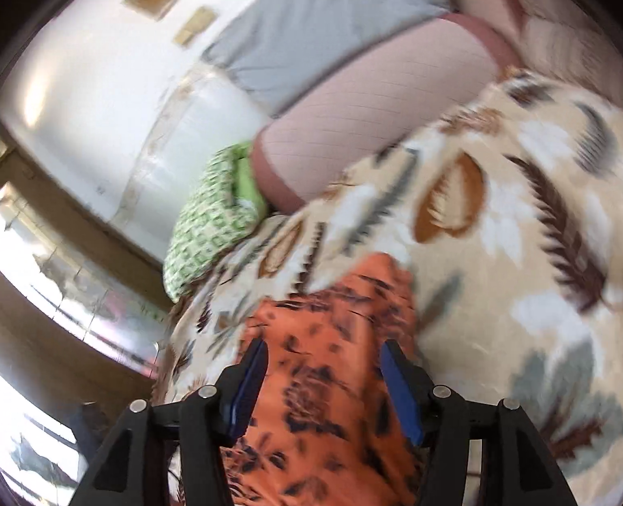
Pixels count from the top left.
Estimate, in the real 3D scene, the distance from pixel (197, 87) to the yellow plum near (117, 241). I don't see any yellow plum in this image.
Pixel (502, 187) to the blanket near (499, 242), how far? 8.1 centimeters
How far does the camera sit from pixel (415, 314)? 21.7 centimeters
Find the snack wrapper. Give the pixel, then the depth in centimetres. I can't spot any snack wrapper.
